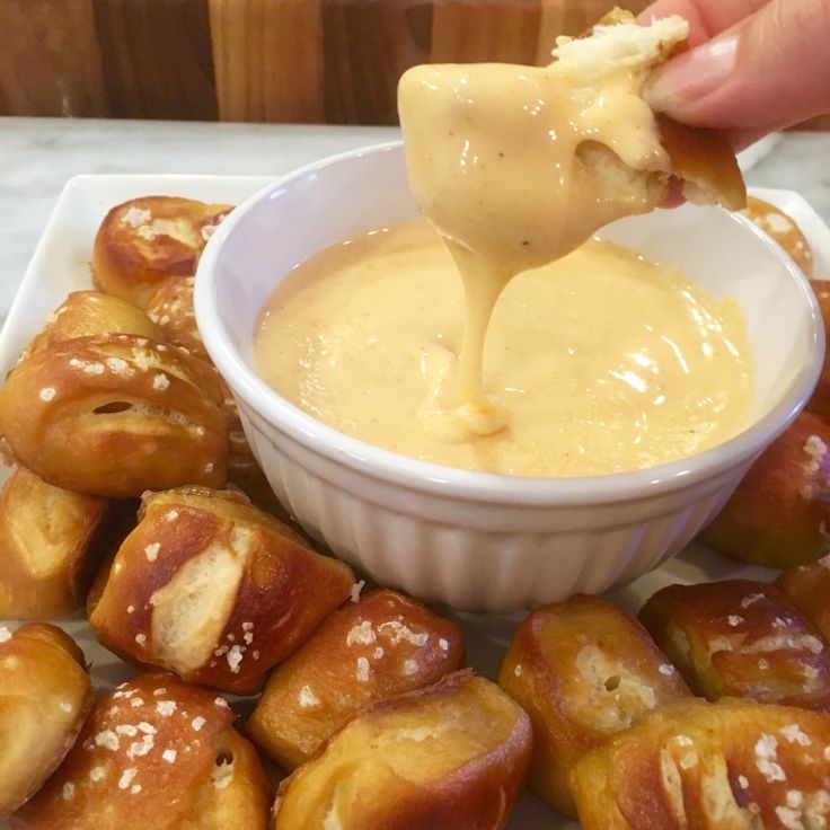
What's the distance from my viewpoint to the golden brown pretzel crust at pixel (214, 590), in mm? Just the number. 260
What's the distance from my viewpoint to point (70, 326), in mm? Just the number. 312
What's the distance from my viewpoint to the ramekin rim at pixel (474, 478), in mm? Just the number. 257
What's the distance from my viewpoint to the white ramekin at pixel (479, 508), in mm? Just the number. 262
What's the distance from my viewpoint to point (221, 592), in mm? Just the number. 259
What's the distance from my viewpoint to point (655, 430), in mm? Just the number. 294
